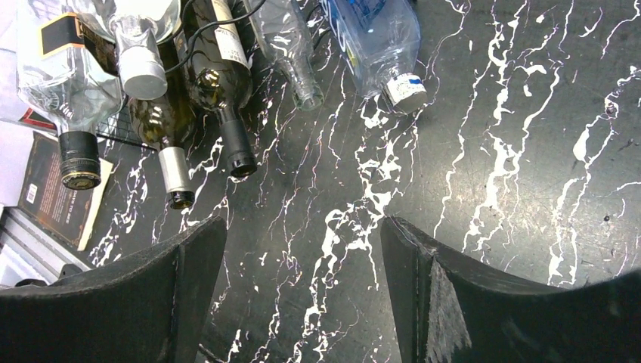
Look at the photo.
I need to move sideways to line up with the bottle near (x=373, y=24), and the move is 5.4 cm to the right.
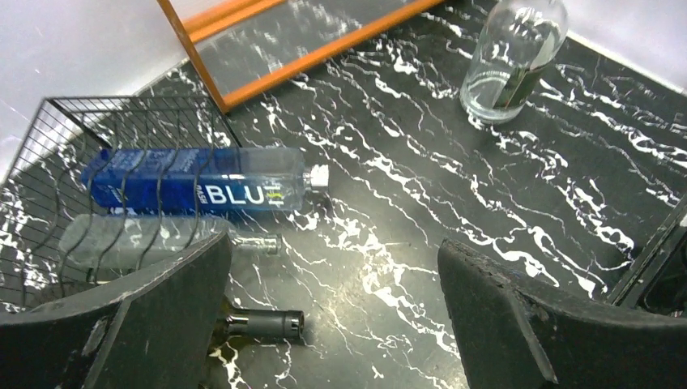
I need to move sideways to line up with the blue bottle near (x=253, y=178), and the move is 9.5 cm to the left.
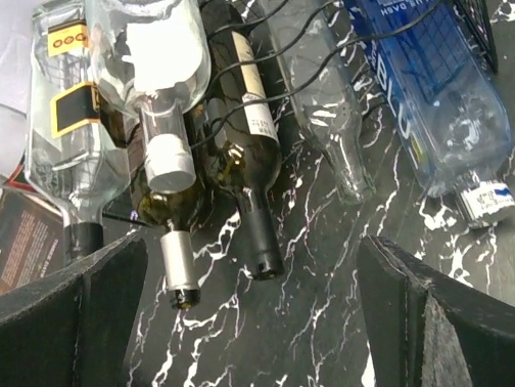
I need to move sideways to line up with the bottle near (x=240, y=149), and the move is 2.0 cm to the left.
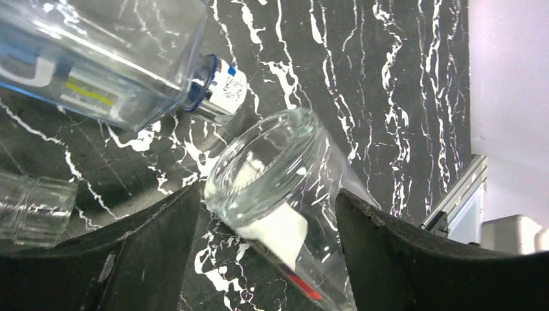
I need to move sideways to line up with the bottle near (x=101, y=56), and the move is 5.5 cm to the left.
